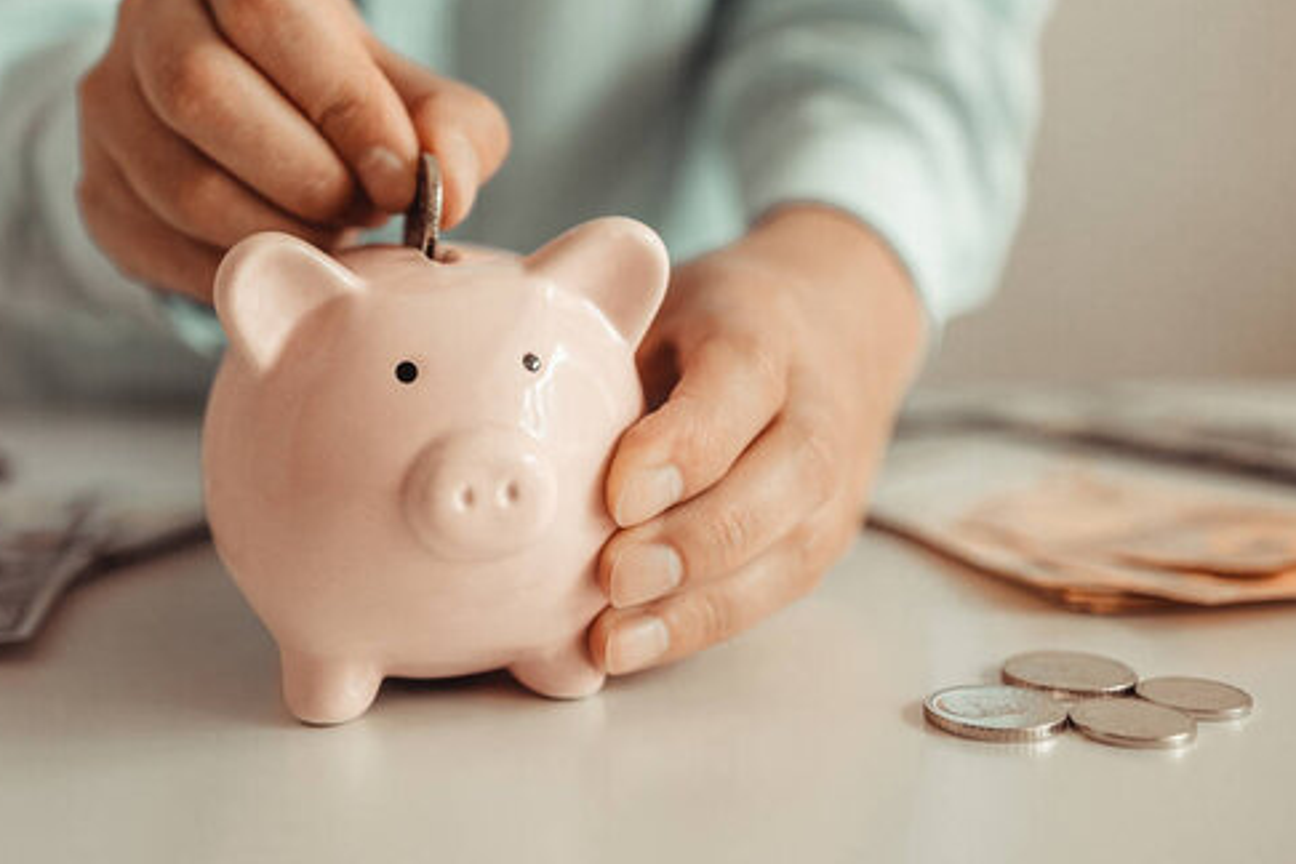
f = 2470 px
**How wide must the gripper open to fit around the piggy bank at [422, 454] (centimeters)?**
around 7 cm

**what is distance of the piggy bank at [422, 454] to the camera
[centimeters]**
around 41 cm

